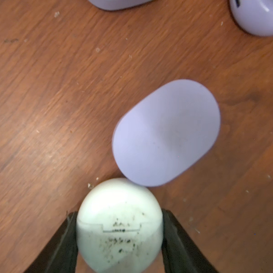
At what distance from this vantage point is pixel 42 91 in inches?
3.43

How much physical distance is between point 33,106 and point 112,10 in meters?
0.072

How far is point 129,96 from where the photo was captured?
9.6 centimetres

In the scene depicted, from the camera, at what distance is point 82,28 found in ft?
0.291

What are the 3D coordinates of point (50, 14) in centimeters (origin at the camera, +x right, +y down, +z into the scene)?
(-5.1, -6.8, 8.5)

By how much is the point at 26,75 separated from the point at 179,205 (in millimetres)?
122

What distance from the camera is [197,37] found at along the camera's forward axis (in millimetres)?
103

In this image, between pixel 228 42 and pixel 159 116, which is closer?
pixel 159 116

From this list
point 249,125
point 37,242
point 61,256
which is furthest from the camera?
point 249,125

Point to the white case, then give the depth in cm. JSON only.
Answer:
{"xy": [119, 227], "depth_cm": 7.6}

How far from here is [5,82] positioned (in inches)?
3.26

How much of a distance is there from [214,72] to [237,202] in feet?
0.277

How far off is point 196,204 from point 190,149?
0.153ft

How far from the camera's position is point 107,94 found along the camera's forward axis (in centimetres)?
9.4

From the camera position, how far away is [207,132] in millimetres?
84

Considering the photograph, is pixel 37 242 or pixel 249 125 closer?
pixel 37 242

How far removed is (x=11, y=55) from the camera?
0.083m

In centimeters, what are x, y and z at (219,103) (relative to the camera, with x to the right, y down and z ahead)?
(5.5, -2.1, 10.8)

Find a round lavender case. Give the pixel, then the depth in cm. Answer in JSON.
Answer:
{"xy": [259, 16], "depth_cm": 9.4}
